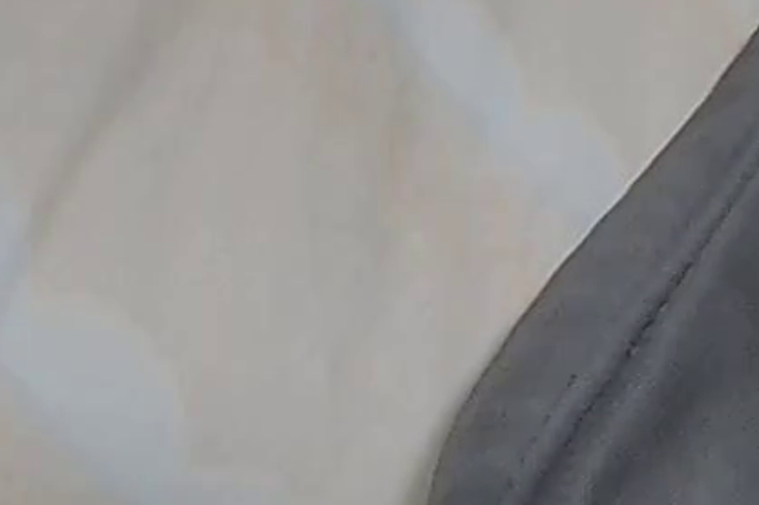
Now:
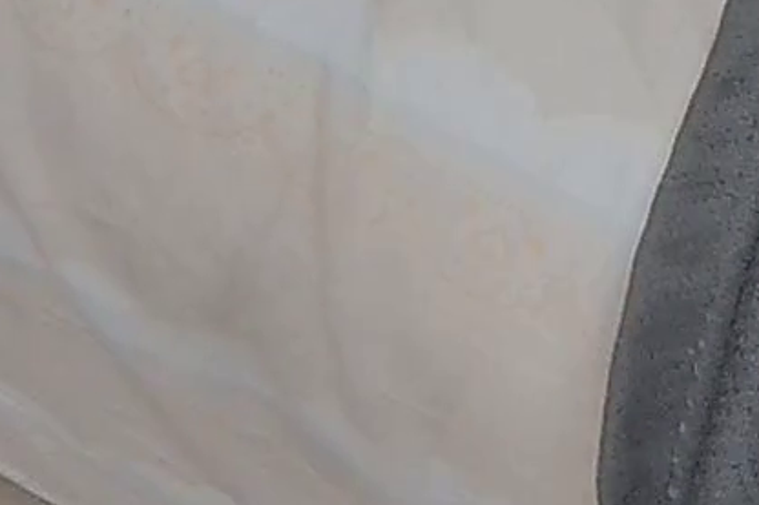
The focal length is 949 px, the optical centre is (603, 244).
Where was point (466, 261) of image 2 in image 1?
out of view
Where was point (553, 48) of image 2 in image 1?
[236, 361]
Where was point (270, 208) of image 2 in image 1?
out of view
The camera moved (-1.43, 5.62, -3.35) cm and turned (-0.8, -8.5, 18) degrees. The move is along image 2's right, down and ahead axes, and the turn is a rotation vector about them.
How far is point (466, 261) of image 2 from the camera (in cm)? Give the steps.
Match in image 1: out of view, so can't triangulate
Depth by eye ≈ 14.6 cm
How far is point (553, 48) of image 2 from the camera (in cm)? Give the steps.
Match in image 1: (236, 361)
Lens distortion: too large to triangulate
Depth by eye ≈ 15.4 cm
